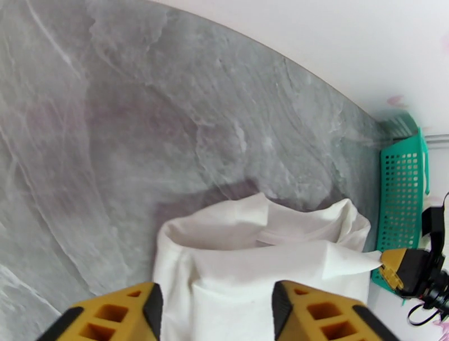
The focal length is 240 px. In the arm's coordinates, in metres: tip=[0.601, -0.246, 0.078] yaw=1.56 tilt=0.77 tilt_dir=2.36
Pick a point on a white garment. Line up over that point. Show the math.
White garment: at (215, 273)
Going straight down, the gripper lands at: (183, 266)
Gap right in the image: about 0.016 m
Gap up in the image: about -0.005 m
Image right, in the arm's axes = (cos(yaw), sin(yaw)) = (cos(1.56), sin(1.56)) = (0.011, 1.000)
Image up, in the arm's axes = (-sin(yaw), cos(yaw)) = (-1.000, 0.011)
Move = gap right * image right + gap up * image up = 0.016 * (0.011, 1.000) + (-0.005) * (-1.000, 0.011) = (0.005, 0.016) m
Target = tip + move = (0.601, -0.246) + (0.005, 0.016) = (0.606, -0.230) m
Distance to move = sqrt(0.005^2 + 0.016^2) = 0.017 m
Lined up before moving (within 0.02 m)? 0.017 < 0.02, so yes
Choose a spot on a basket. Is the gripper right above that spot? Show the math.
Basket: at (404, 169)
Going straight down, the gripper lands at: (183, 266)
Gap right in the image: about 0.414 m
Gap up in the image: about 0.071 m
Image right, in the arm's axes = (cos(yaw), sin(yaw)) = (cos(1.56), sin(1.56)) = (0.011, 1.000)
Image up, in the arm's axes = (-sin(yaw), cos(yaw)) = (-1.000, 0.011)
Move = gap right * image right + gap up * image up = 0.414 * (0.011, 1.000) + 0.071 * (-1.000, 0.011) = (-0.066, 0.415) m
Target = tip + move = (0.601, -0.246) + (-0.066, 0.415) = (0.535, 0.169) m
Distance to move = sqrt((-0.066)^2 + 0.415^2) = 0.420 m
Lined up (within 0.02 m)? 0.420 >= 0.02, so no
